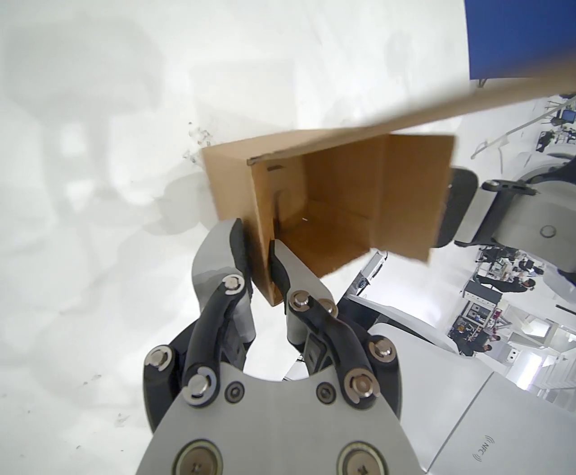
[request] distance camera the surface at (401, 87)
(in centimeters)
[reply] Around 23.5 cm
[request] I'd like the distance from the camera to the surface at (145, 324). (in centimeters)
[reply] Around 16.1 cm
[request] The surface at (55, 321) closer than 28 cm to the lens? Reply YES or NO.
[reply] YES
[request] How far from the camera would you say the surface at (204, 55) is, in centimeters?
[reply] Around 12.3 cm
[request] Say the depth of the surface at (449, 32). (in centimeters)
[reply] Around 25.1 cm
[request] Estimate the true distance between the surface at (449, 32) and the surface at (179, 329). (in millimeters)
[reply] Around 473 mm
